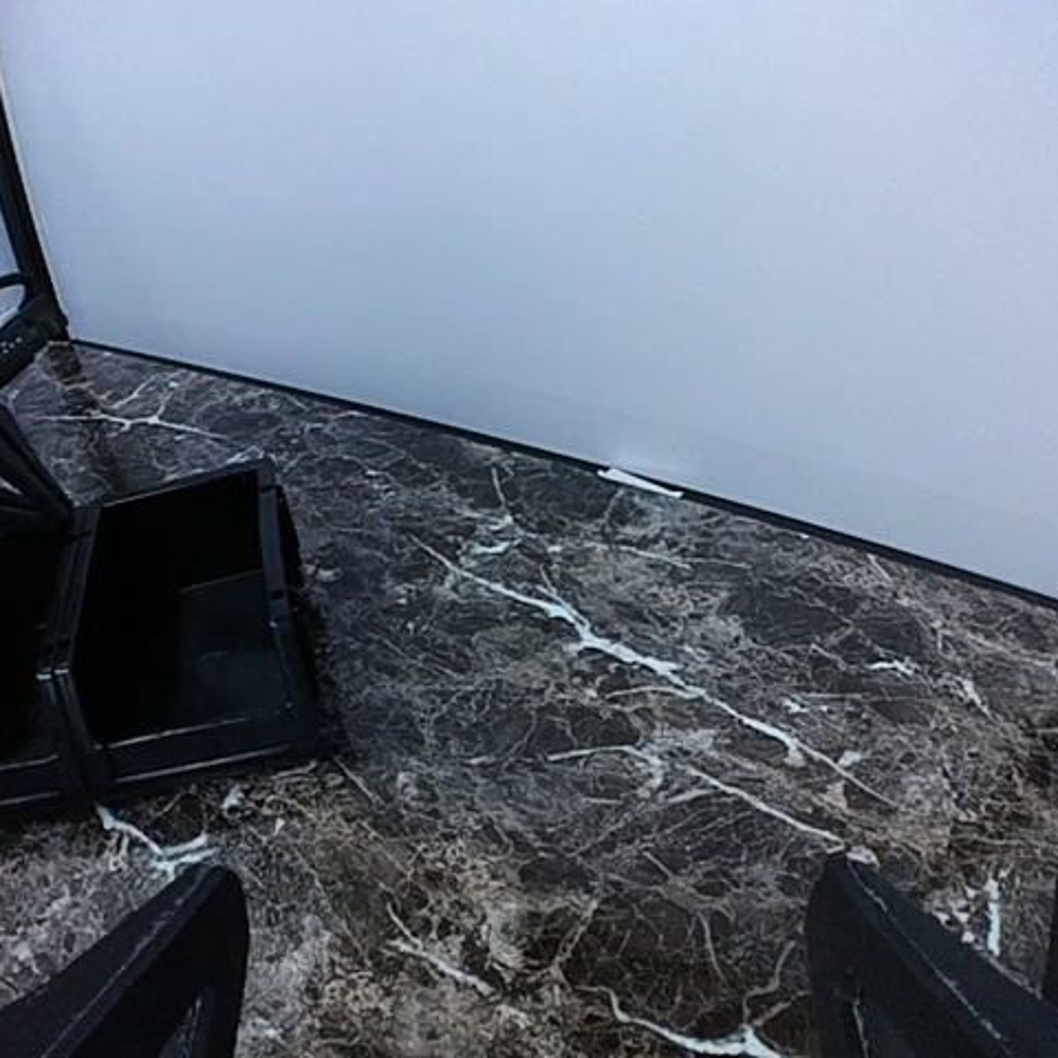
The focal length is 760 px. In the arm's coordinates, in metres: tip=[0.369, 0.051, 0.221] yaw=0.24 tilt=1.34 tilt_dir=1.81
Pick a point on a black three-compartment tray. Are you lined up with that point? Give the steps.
Black three-compartment tray: pixel (115, 655)
Spot straight below the gripper: below the image
Error right in the image ≈ -0.229 m
Error up in the image ≈ 0.206 m
Image right, in the arm's axes = (cos(yaw), sin(yaw)) = (cos(0.24), sin(0.24)) = (0.971, 0.238)
Image up, in the arm's axes = (-sin(yaw), cos(yaw)) = (-0.238, 0.971)
Move = error right × image right + error up × image up = -0.229 × (0.971, 0.238) + 0.206 × (-0.238, 0.971) = (-0.271, 0.146) m
Goal = tip + move = (0.369, 0.051) + (-0.271, 0.146) = (0.098, 0.197) m
Length of the move = √((-0.271)² + 0.146²) = 0.308 m
Lined up (within 0.02 m)? 0.308 ≥ 0.02, so no
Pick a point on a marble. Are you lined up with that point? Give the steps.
Marble: pixel (624, 704)
Spot straight below the gripper: below the image
Error right in the image ≈ 0.047 m
Error up in the image ≈ 0.200 m
Image right, in the arm's axes = (cos(yaw), sin(yaw)) = (cos(0.24), sin(0.24)) = (0.971, 0.238)
Image up, in the arm's axes = (-sin(yaw), cos(yaw)) = (-0.238, 0.971)
Move = error right × image right + error up × image up = 0.047 × (0.971, 0.238) + 0.200 × (-0.238, 0.971) = (-0.002, 0.205) m
Goal = tip + move = (0.369, 0.051) + (-0.002, 0.205) = (0.367, 0.256) m
Length of the move = √((-0.002)² + 0.205²) = 0.205 m
Lined up (within 0.02 m)? 0.205 ≥ 0.02, so no
